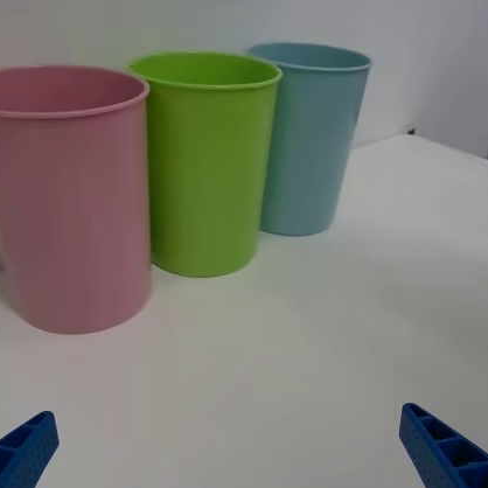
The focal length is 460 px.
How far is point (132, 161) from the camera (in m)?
0.403
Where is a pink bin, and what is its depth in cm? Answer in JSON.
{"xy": [65, 209], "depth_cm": 38.4}
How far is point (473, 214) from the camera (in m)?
0.731
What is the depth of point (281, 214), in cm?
63.0
